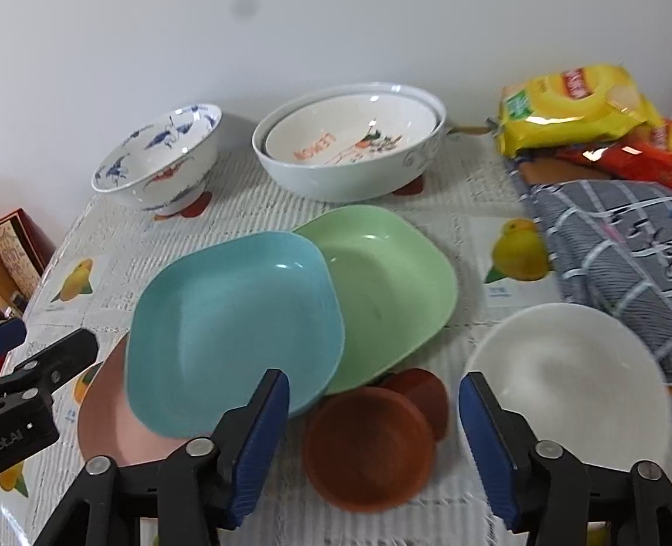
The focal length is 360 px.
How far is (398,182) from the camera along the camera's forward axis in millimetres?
306

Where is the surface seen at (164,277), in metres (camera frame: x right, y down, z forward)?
(-0.127, 0.002, 0.246)

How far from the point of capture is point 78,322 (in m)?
0.317

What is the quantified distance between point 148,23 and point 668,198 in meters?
0.624

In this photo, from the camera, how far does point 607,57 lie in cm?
32.0

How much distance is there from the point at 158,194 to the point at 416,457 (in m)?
0.342

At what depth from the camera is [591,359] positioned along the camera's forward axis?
16.8 centimetres

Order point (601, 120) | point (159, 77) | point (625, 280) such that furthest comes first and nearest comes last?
1. point (159, 77)
2. point (601, 120)
3. point (625, 280)

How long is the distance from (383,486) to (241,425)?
131 mm

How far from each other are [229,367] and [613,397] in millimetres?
236

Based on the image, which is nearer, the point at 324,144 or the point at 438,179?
the point at 438,179

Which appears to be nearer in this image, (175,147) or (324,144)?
(324,144)

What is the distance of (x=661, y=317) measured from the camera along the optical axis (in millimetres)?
144

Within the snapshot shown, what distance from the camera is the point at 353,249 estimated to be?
30.2 centimetres

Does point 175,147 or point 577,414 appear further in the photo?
point 175,147

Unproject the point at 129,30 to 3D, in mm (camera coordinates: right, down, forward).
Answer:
(-289, -327, 350)

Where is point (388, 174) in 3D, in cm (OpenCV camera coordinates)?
(4.3, -8.2, 29.3)

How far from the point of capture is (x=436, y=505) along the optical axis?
0.556 ft

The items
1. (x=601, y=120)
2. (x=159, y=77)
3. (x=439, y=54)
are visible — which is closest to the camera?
(x=601, y=120)

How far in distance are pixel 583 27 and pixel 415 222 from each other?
0.365 metres

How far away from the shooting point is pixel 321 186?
0.989 ft

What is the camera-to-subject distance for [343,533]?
16.8 centimetres

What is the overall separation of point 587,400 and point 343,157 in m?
0.328
